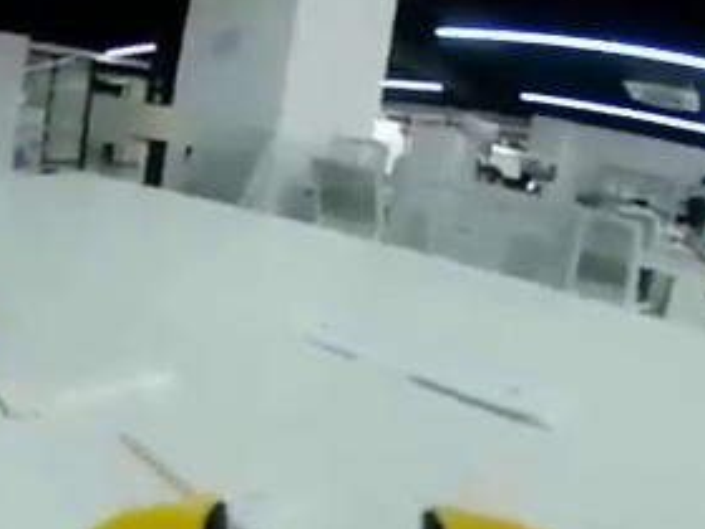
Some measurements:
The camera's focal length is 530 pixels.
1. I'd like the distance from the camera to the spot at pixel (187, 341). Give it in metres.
0.42 m
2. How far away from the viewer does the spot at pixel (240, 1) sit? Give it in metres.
2.76 m
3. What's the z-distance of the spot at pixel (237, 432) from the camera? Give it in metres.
0.30 m
